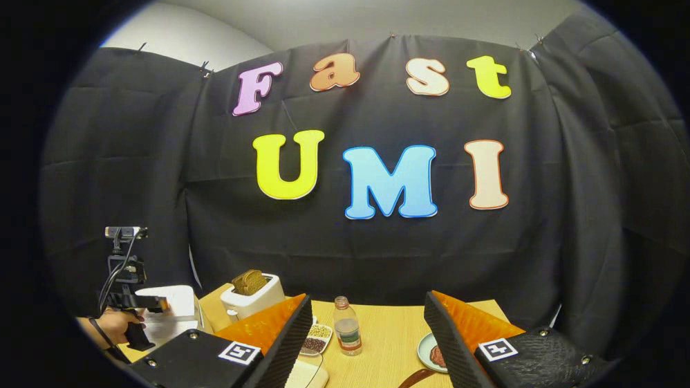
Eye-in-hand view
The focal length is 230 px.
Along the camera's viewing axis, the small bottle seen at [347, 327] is 427 millimetres out.
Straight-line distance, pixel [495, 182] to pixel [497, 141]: 193 millimetres.
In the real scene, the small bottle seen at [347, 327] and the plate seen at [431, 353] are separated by 240 millimetres, point to point.
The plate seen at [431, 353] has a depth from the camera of 395 millimetres.
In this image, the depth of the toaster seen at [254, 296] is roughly 524 millimetres.
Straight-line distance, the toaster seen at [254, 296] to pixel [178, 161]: 824 millimetres.
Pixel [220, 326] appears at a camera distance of 529 millimetres.
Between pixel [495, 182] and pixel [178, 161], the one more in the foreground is pixel [495, 182].
